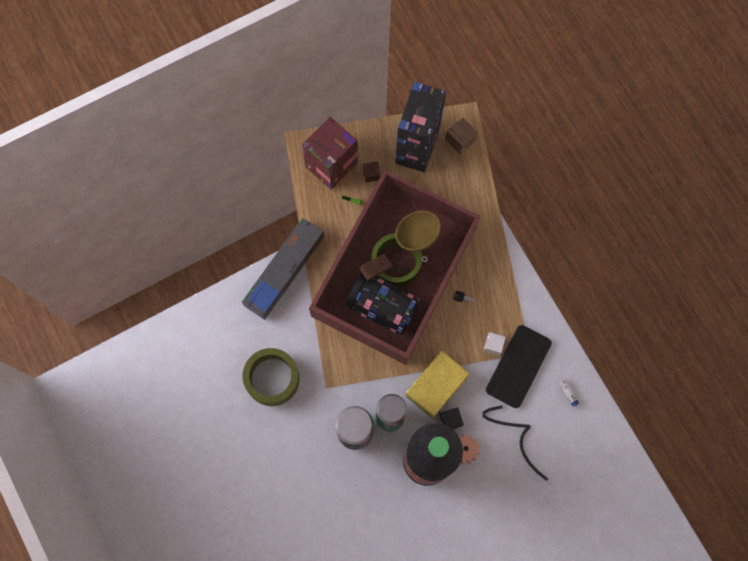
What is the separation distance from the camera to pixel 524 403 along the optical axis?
1881 millimetres

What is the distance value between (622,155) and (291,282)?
1.328 metres

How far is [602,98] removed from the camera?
9.564 ft

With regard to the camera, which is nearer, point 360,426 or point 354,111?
point 360,426

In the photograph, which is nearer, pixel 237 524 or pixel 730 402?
pixel 237 524

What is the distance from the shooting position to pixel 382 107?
2.462 meters

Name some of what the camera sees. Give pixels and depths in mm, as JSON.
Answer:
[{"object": "sponge", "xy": [437, 384], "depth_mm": 1846}, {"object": "cube", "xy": [451, 418], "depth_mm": 1840}]

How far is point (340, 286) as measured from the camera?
1.927m

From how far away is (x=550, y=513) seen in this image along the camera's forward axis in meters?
1.833

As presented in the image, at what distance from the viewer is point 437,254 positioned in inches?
76.52

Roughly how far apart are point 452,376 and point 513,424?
0.475 feet

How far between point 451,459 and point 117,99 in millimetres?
849

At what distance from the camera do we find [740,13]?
117.49 inches

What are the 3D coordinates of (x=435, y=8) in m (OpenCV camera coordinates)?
(0.180, -0.795, 2.981)

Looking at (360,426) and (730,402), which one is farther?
(730,402)

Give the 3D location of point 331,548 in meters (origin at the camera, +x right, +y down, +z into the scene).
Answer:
(-0.075, 0.478, 1.815)

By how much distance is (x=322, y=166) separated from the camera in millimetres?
1886

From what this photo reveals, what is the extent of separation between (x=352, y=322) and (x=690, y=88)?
152.6 cm
